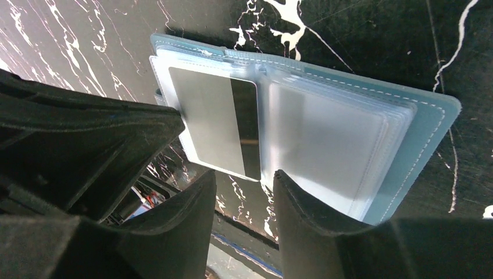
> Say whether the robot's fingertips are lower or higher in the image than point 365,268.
Higher
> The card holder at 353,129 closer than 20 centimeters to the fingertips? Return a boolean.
True
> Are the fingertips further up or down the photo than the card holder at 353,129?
Down
